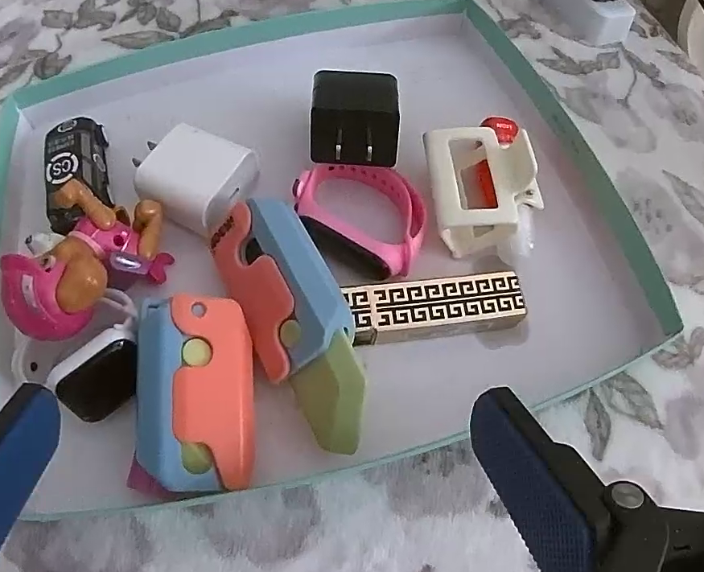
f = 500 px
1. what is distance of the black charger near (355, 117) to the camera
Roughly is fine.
198 millimeters
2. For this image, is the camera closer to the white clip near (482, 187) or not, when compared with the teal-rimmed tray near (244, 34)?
yes
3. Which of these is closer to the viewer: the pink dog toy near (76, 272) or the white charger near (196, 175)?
the pink dog toy
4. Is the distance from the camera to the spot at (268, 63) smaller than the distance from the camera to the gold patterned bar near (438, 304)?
no
